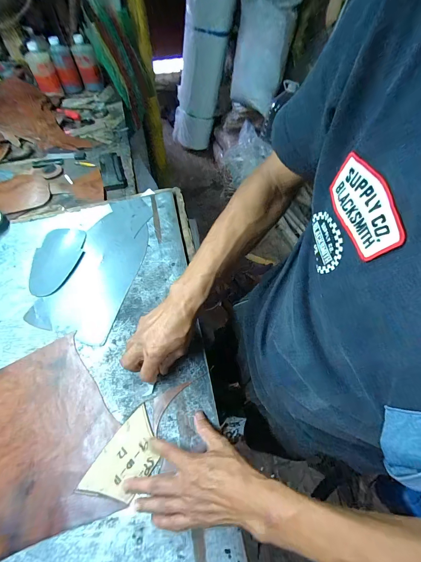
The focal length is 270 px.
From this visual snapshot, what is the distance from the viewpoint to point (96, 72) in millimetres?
954

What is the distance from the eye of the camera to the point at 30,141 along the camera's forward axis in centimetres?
81.8

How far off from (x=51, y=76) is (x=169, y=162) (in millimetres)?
847

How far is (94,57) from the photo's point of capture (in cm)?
89.3

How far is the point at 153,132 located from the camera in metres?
1.518

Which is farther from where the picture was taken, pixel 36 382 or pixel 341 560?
pixel 36 382

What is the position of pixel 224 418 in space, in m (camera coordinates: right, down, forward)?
(0.059, 0.588, 1.147)

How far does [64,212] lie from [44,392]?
1.306ft

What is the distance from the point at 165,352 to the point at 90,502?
0.220 m

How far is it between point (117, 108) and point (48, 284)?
74.6 cm

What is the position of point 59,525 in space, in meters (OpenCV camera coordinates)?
(-0.195, 0.316, 0.345)

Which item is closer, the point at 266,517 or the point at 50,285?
the point at 266,517

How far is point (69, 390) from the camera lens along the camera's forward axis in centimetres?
42.6

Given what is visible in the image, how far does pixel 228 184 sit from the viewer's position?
1810 mm

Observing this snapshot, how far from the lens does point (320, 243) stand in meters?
0.256

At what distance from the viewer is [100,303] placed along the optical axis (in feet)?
1.674

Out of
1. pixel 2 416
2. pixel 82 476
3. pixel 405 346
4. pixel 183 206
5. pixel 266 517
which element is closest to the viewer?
pixel 405 346

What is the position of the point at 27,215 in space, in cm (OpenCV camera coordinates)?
(-43.7, -15.5, 63.6)

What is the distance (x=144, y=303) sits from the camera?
1.654 ft

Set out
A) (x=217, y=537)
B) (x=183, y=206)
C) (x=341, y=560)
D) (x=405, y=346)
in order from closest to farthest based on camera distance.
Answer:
(x=405, y=346)
(x=341, y=560)
(x=217, y=537)
(x=183, y=206)

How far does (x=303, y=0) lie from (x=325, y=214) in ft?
6.283

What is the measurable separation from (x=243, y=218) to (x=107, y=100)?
0.912 metres

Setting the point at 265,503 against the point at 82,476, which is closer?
the point at 265,503
